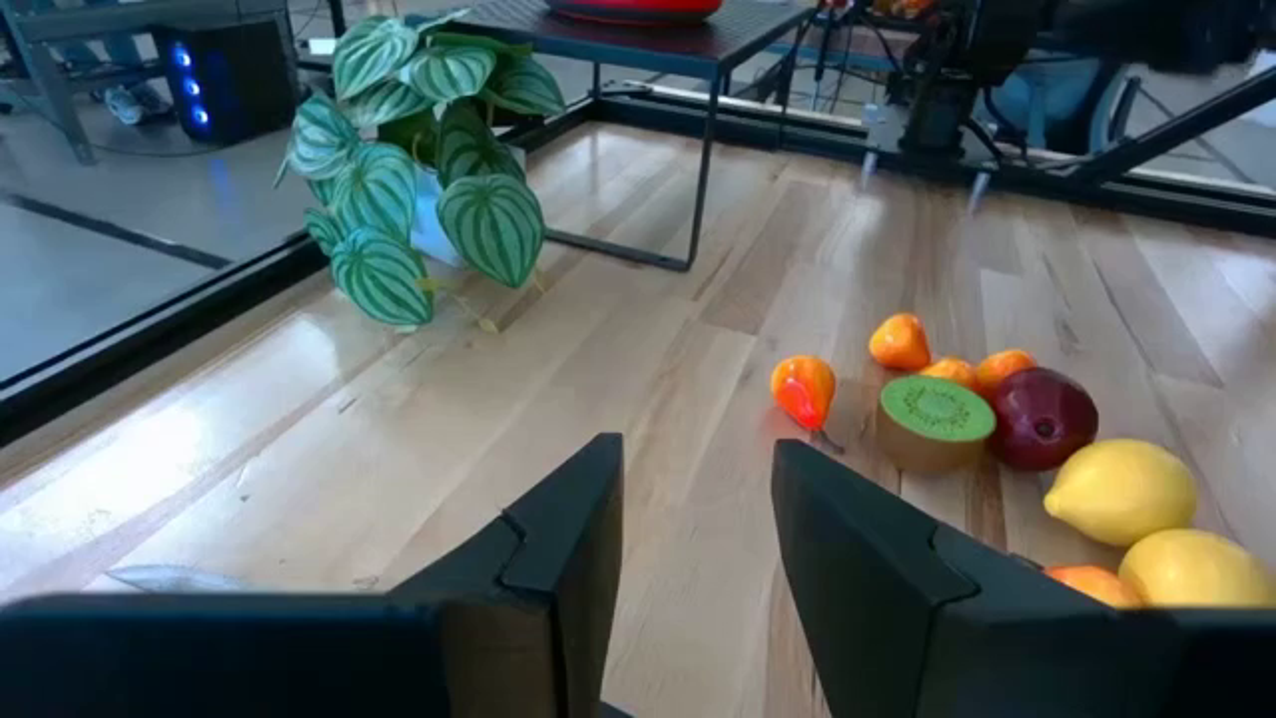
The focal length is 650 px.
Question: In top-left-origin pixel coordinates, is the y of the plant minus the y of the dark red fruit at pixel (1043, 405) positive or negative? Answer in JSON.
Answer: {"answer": "negative"}

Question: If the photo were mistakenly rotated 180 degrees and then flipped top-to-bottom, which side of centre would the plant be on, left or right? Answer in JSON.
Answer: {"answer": "right"}

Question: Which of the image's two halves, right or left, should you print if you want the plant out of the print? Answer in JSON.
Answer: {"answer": "right"}

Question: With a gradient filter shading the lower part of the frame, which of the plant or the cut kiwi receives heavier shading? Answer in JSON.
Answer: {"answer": "the cut kiwi"}

